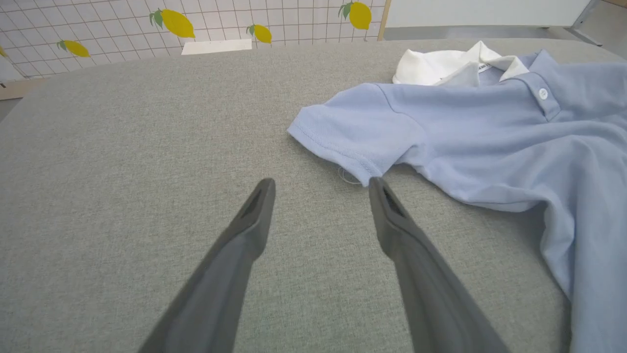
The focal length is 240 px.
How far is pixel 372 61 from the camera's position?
1.121 feet

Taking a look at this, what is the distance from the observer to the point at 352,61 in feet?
1.117

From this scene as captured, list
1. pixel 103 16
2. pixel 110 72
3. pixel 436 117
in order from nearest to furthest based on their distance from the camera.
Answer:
1. pixel 436 117
2. pixel 110 72
3. pixel 103 16

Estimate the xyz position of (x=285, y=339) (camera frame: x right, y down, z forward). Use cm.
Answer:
(-1.8, 11.4, 15.3)

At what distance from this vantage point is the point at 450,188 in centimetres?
20.8

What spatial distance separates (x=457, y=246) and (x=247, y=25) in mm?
847

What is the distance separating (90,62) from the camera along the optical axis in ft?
2.476

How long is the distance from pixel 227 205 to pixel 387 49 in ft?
1.097

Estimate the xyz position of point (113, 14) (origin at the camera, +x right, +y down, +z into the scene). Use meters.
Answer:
(-0.584, -0.445, 0.669)

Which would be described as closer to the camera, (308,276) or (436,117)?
(308,276)

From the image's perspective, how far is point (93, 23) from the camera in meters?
0.676

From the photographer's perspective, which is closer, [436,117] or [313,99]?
[436,117]

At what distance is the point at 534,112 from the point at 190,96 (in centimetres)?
38.9

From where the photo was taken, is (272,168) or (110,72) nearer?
(272,168)

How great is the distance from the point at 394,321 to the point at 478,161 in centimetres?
16.3

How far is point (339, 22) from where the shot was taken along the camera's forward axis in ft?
2.665

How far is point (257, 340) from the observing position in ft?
0.500

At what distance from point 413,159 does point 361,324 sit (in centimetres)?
13.5

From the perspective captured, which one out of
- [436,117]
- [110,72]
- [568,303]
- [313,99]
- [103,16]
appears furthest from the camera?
[103,16]

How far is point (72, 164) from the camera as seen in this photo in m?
0.223

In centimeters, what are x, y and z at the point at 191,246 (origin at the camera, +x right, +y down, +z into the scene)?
(-9.3, 6.2, 18.1)

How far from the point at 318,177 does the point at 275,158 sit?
0.046 metres

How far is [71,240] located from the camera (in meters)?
0.180
